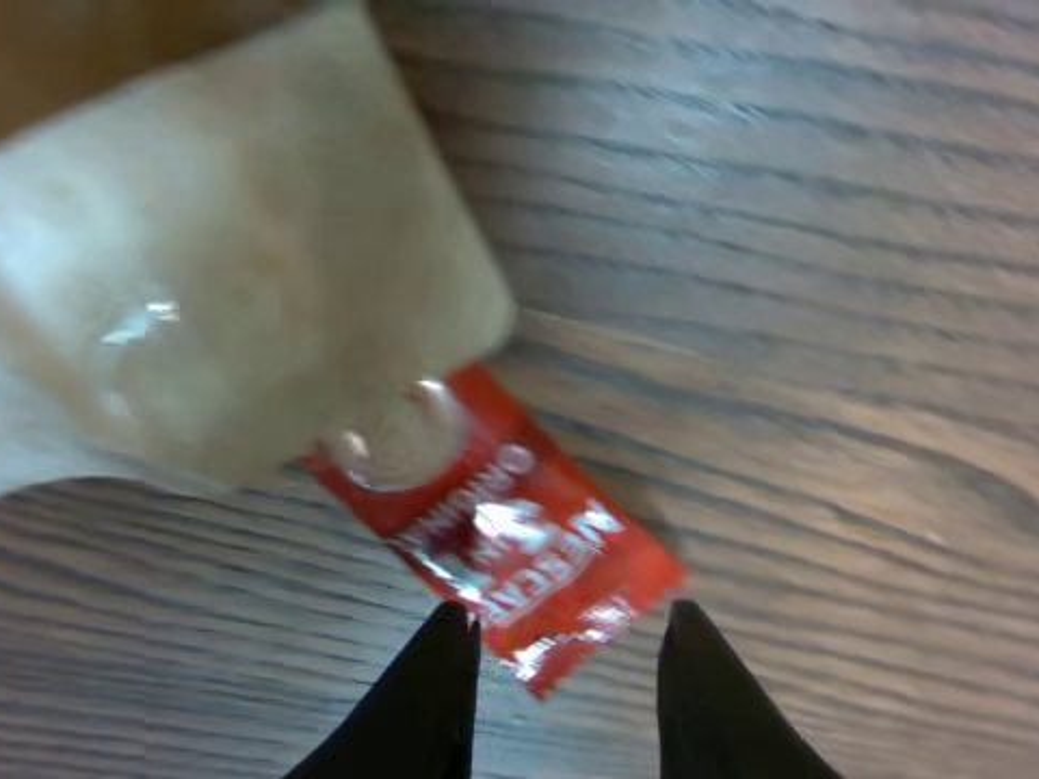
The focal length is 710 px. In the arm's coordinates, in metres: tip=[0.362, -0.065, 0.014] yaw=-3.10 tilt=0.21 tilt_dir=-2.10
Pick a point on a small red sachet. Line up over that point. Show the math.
Small red sachet: at (507, 531)
Spot straight below the gripper: (544, 576)
Gap right in the image ≈ -0.006 m
Gap up in the image ≈ 0.008 m
Image right, in the arm's axes = (cos(yaw), sin(yaw)) = (cos(-3.10), sin(-3.10)) = (-0.999, -0.042)
Image up, in the arm's axes = (-sin(yaw), cos(yaw)) = (0.042, -0.999)
Move = gap right × image right + gap up × image up = -0.006 × (-0.999, -0.042) + 0.008 × (0.042, -0.999) = (0.006, -0.008) m
Goal = tip + move = (0.362, -0.065) + (0.006, -0.008) = (0.368, -0.073) m
Distance to move = √(0.006² + (-0.008)²) = 0.010 m
Lined up before moving (within 0.02 m)? 0.010 < 0.02, so yes
